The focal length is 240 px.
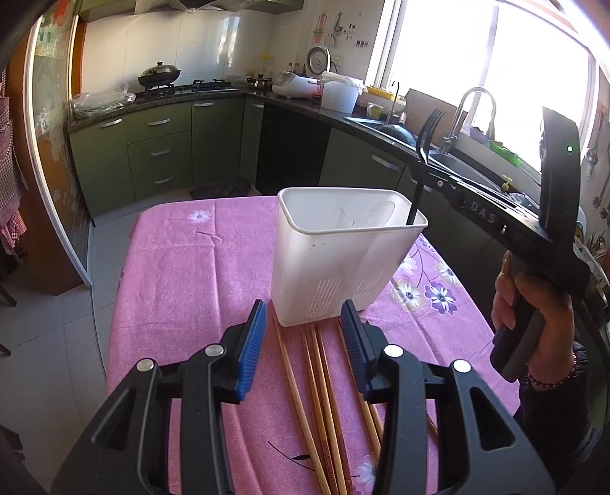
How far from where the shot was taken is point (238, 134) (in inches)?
62.97

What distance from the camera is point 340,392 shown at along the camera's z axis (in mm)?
226

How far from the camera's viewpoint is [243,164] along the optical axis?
69.21 inches

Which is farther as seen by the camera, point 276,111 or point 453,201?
point 276,111

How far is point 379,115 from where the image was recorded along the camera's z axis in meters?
1.185

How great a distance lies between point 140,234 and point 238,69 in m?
2.085

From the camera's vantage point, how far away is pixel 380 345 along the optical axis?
0.278 ft

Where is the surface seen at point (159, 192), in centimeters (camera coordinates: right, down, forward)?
(-107.0, -43.1, 148.5)

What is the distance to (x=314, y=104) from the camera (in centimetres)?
120.8

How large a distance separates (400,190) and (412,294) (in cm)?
58.5

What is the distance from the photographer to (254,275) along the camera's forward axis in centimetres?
33.1

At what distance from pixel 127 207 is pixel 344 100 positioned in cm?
165.1

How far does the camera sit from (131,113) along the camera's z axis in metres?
0.965

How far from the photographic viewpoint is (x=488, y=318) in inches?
25.28

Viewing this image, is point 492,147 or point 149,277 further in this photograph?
point 492,147

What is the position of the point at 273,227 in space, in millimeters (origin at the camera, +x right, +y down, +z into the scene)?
(-52, -40, 415)

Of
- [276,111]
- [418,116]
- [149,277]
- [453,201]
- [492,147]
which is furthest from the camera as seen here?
[276,111]

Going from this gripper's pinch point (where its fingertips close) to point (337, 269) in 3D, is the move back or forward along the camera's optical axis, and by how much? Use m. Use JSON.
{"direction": "forward", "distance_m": 0.082}

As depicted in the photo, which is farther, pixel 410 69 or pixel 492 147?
pixel 410 69

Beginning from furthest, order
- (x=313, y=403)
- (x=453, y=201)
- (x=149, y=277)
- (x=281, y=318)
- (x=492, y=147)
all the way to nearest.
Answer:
(x=492, y=147) → (x=149, y=277) → (x=281, y=318) → (x=313, y=403) → (x=453, y=201)

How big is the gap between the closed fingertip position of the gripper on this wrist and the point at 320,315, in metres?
0.153

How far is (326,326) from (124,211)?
70.34 inches

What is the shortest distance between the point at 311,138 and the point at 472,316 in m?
1.051

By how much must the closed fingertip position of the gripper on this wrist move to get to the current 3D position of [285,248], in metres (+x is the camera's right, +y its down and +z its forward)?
(-0.014, -0.035, 0.064)

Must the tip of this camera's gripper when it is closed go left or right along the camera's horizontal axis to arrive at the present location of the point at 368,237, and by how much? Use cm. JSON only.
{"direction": "right", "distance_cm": 5.5}

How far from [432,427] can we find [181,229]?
0.483 metres

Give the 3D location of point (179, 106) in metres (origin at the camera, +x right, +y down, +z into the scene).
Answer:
(-0.799, -0.933, 1.158)
